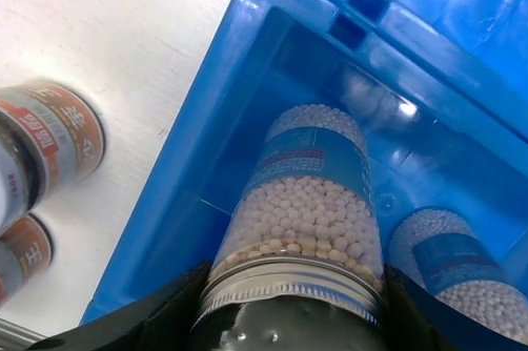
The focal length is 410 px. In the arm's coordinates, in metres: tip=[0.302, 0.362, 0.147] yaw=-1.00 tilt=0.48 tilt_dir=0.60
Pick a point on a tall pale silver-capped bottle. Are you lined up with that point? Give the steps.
Tall pale silver-capped bottle: at (315, 190)
Where the gripper would land: (297, 269)
Gap right in the picture ≈ 0.006 m
Gap up in the picture ≈ 0.028 m
Picture right, in the arm's axes = (cos(yaw), sin(yaw)) = (cos(-1.00), sin(-1.00)) = (0.540, -0.841)
Picture up, in the arm's axes = (-sin(yaw), cos(yaw)) = (0.841, 0.540)
Move = gap right · picture right + gap up · picture up = 0.006 · (0.540, -0.841) + 0.028 · (0.841, 0.540) = (0.027, 0.010) m
Target = tip + move = (0.302, 0.362) + (0.027, 0.010) = (0.329, 0.372) m
Length of the move = √(0.027² + 0.010²) = 0.029 m
Lined up (within 0.02 m)? 0.029 ≥ 0.02, so no
